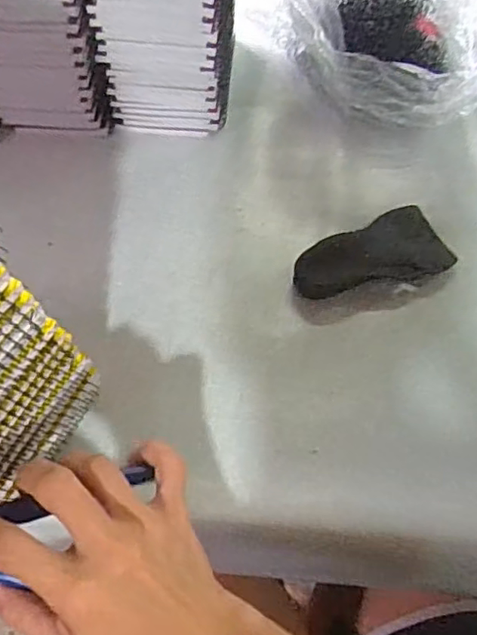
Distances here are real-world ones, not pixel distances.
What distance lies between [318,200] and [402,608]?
33.7 cm

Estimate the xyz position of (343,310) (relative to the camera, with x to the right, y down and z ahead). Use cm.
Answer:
(7.4, -0.5, 42.2)

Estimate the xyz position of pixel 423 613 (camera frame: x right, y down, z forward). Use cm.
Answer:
(14.8, 23.8, 48.1)

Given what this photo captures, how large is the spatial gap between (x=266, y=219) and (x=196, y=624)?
0.290 metres

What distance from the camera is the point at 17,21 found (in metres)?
0.416

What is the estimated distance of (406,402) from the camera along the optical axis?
39.1 cm

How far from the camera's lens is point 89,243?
0.452 metres

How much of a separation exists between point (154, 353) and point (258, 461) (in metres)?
0.103

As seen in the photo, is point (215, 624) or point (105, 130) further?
point (105, 130)

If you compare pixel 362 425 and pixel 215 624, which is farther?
pixel 362 425

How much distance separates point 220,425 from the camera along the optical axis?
0.386m

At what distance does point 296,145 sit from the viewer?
0.508 metres

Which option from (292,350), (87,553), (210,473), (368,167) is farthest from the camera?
(368,167)

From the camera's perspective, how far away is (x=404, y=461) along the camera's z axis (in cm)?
37.2

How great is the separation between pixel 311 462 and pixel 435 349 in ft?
0.396

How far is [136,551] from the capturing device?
0.267 meters

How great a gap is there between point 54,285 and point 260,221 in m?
0.160

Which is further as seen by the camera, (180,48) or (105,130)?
(105,130)

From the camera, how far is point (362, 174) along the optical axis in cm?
49.4

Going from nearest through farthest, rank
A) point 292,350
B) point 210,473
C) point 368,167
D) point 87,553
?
point 87,553
point 210,473
point 292,350
point 368,167

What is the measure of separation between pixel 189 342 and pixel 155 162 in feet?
0.555

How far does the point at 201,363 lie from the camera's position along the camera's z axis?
1.333ft

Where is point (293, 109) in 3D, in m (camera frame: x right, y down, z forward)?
(0.048, -0.181, 0.522)
